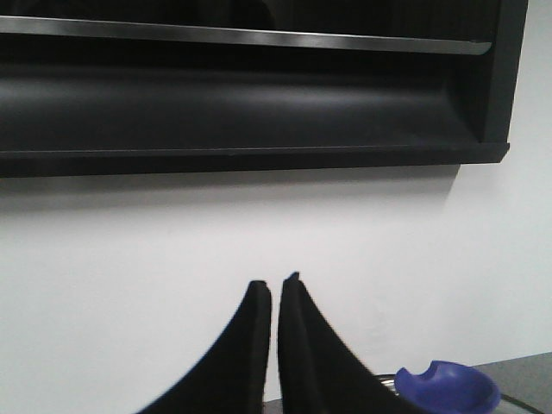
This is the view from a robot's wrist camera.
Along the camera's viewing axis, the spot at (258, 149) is 0.419 m out.
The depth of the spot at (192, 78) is 0.434 m.
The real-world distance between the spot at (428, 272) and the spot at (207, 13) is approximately 0.419 m.
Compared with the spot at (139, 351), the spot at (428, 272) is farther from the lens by 0.075 m.
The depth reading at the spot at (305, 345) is 0.074 m.
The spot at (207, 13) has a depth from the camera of 0.413 m.
